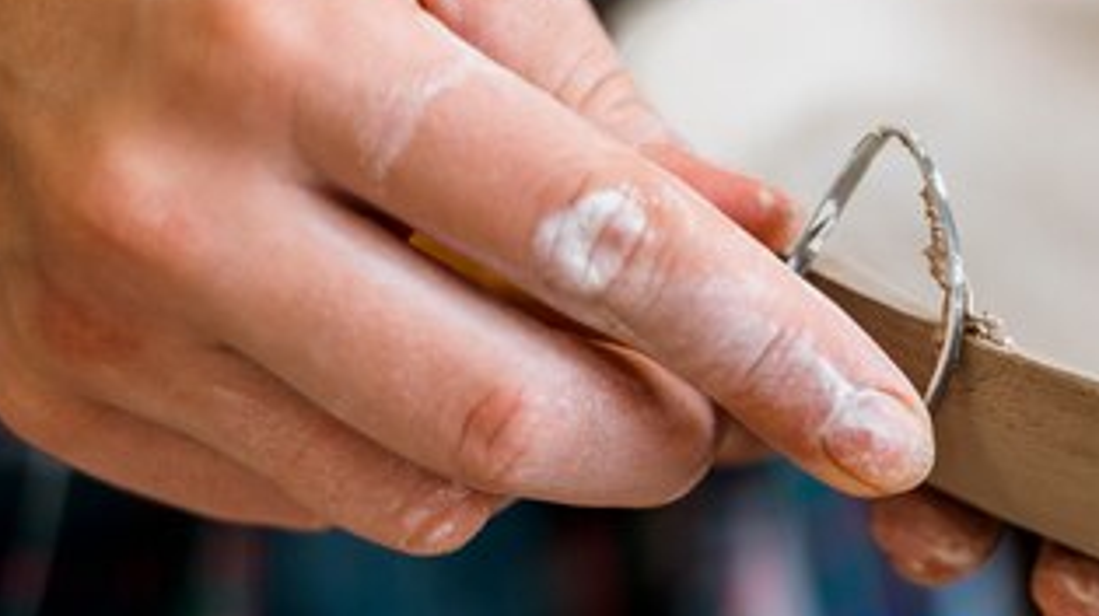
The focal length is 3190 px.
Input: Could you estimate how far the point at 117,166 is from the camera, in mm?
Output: The camera is 363 mm from the point at 117,166.
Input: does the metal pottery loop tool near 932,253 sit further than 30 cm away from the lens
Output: Yes.
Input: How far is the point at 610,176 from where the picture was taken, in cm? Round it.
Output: Estimated at 36 cm.
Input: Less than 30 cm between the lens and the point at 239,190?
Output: No.
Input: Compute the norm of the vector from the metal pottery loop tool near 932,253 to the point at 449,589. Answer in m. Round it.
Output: Just about 0.22 m.
